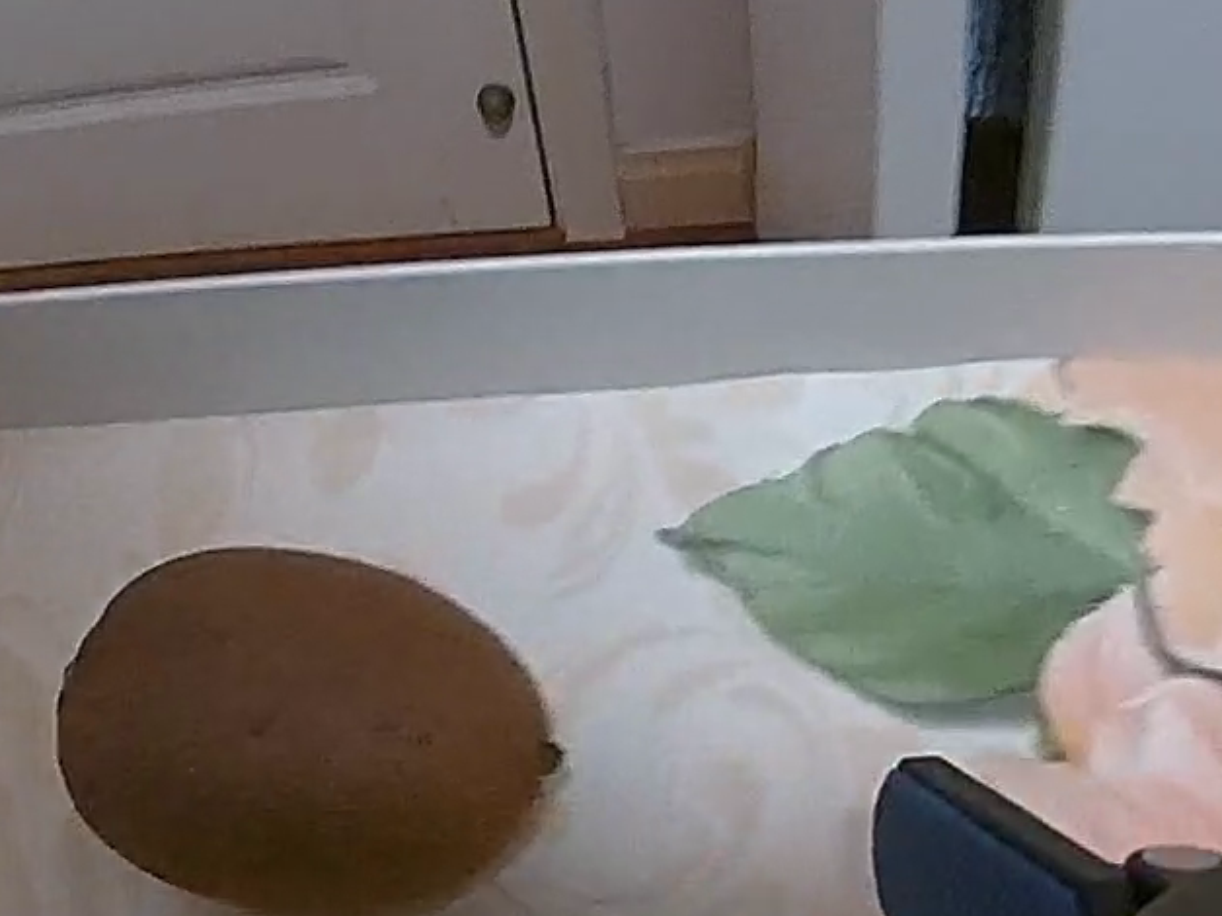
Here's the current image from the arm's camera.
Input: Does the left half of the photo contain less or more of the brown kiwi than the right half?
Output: more
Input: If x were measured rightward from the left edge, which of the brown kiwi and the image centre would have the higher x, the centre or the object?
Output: the centre
